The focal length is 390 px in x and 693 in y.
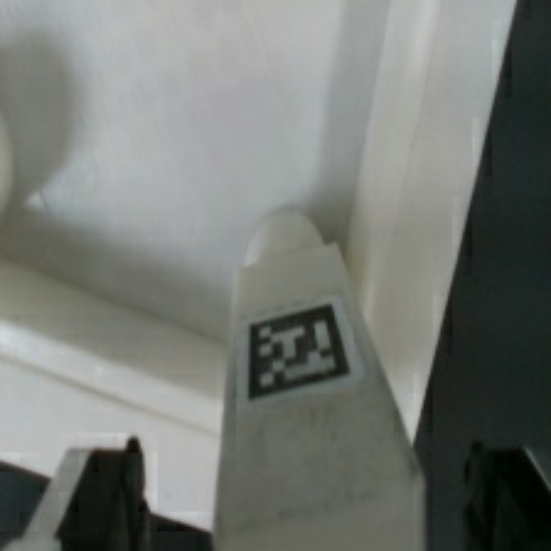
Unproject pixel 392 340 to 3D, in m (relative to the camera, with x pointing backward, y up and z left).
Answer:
(-0.123, -0.012, -0.036)

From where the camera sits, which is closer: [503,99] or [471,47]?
[471,47]

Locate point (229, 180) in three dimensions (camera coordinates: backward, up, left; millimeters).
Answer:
(-138, 18, 18)

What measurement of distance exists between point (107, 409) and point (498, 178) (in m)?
0.14

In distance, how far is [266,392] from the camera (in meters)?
0.07

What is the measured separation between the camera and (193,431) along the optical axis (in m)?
0.12

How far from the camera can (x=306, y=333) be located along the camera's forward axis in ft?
0.28

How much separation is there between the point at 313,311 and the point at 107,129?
8.6 cm

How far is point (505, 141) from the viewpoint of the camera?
0.14m

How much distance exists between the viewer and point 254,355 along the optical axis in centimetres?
8.4

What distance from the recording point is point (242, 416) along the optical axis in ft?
0.24

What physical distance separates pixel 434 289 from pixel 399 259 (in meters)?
0.01

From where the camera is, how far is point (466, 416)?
16.0 cm

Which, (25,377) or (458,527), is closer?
(25,377)

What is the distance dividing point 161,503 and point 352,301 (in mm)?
77

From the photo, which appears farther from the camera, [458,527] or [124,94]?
[458,527]

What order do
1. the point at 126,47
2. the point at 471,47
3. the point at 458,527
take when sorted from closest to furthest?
the point at 471,47
the point at 126,47
the point at 458,527

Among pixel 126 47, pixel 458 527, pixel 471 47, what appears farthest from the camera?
pixel 458 527

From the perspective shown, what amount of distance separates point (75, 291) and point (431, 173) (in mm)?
123

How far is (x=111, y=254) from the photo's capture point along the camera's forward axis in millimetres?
141

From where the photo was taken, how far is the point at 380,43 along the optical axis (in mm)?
132

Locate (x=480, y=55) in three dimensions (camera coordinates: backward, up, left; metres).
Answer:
(-0.109, 0.034, -0.056)

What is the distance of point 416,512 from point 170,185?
107 mm
